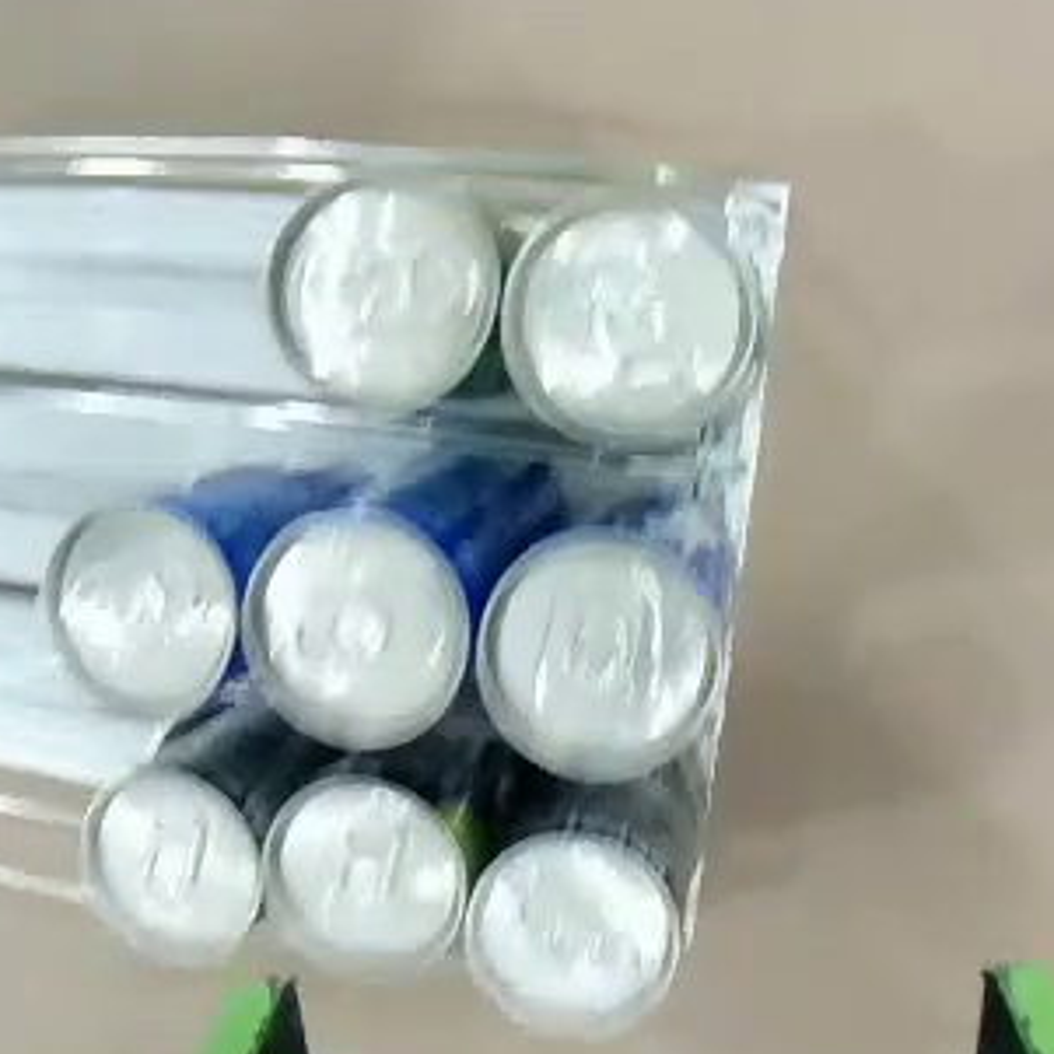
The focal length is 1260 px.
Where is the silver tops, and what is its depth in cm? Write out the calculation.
Location: (362, 614)
Edges: (268, 550), (444, 706)
Span in pixels = √((444 − 268)² + (706 − 550)²) = 235 px
Actual span ≈ 5.2 cm
Depth = focal length × actual span / span in pixels = 1260 × 5.2 / 235 = 27.9 cm
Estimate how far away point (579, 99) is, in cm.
37.6
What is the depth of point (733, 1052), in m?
0.434
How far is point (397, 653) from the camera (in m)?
0.268
